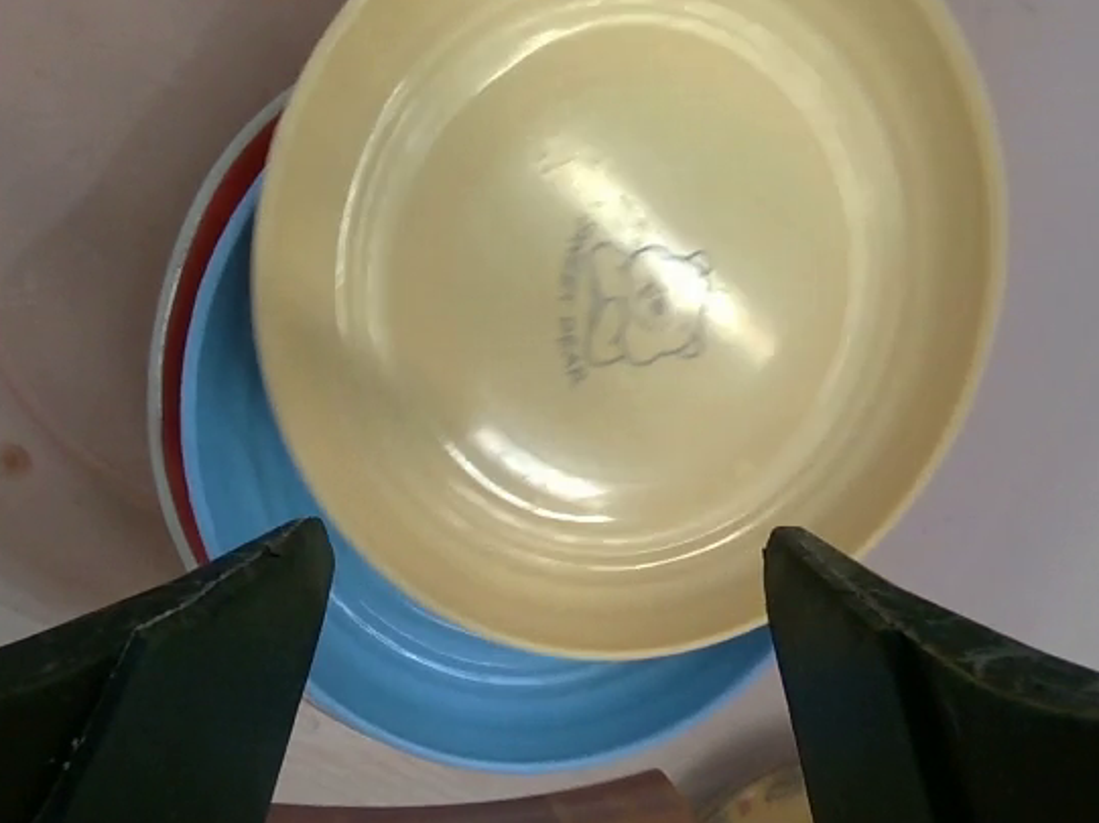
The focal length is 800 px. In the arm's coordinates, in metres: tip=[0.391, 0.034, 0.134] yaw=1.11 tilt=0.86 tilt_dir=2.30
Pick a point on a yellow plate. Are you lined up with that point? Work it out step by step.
Yellow plate: pixel (630, 242)
Where the gripper would land if it went straight down: (456, 493)
Offset right in the image ≈ 0.046 m
Offset up in the image ≈ 0.065 m
Image right, in the arm's axes = (cos(yaw), sin(yaw)) = (cos(1.11), sin(1.11)) = (0.445, 0.896)
Image up, in the arm's axes = (-sin(yaw), cos(yaw)) = (-0.896, 0.445)
Move = offset right × image right + offset up × image up = 0.046 × (0.445, 0.896) + 0.065 × (-0.896, 0.445) = (-0.038, 0.070) m
Goal = tip + move = (0.391, 0.034) + (-0.038, 0.070) = (0.353, 0.104) m
Length of the move = √((-0.038)² + 0.070²) = 0.080 m
Lined up (within 0.02 m)? 0.080 ≥ 0.02, so no
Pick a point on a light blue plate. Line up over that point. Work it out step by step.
Light blue plate: pixel (462, 700)
Where the gripper would land if it went straight down: (456, 493)
Offset right in the image ≈ 0.003 m
Offset up in the image ≈ -0.059 m
Image right, in the arm's axes = (cos(yaw), sin(yaw)) = (cos(1.11), sin(1.11)) = (0.445, 0.896)
Image up, in the arm's axes = (-sin(yaw), cos(yaw)) = (-0.896, 0.445)
Move = offset right × image right + offset up × image up = 0.003 × (0.445, 0.896) + (-0.059) × (-0.896, 0.445) = (0.054, -0.024) m
Goal = tip + move = (0.391, 0.034) + (0.054, -0.024) = (0.445, 0.010) m
Length of the move = √(0.054² + (-0.024)²) = 0.059 m
Lined up to begin with (within 0.02 m)? 0.059 ≥ 0.02, so no
